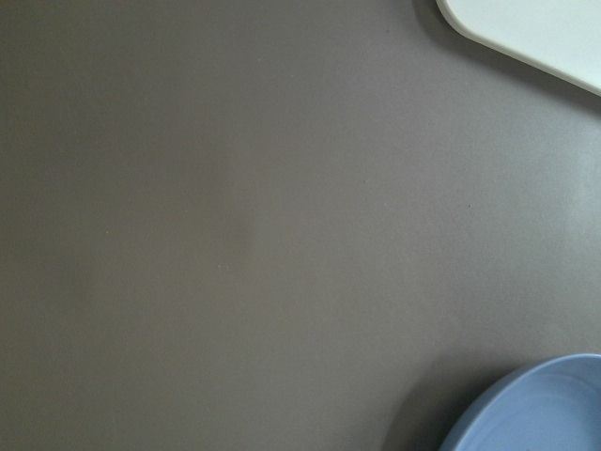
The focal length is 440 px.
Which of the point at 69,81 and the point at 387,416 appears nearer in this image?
the point at 69,81

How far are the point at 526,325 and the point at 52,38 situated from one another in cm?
32.2

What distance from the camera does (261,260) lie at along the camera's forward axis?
233 mm

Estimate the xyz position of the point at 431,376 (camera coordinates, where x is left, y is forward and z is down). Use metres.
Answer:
(-0.081, 0.272, 0.092)

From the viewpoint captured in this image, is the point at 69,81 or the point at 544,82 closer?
the point at 69,81

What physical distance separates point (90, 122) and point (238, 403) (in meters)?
0.159

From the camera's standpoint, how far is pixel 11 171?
0.194 meters

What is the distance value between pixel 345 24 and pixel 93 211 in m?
0.167

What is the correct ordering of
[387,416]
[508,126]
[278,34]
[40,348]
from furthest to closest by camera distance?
[508,126], [387,416], [278,34], [40,348]

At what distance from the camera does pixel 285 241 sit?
23.7 cm

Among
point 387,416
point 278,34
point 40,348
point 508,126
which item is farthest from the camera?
point 508,126

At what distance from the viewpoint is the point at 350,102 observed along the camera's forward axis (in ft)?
0.812

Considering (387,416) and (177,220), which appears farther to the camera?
(387,416)

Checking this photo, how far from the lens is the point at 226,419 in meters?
0.230

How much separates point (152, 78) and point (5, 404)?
0.541 feet

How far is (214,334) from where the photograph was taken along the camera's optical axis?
0.226 metres

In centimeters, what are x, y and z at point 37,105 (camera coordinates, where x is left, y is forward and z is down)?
(11.9, 19.6, -5.5)

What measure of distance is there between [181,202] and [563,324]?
0.898ft

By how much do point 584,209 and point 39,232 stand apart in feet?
1.119

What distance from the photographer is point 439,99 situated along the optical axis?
267mm

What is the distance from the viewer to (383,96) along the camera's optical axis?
0.834 ft

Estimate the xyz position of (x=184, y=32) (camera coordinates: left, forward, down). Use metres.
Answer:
(0.058, 0.216, -0.097)

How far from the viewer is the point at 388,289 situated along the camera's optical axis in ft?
0.853
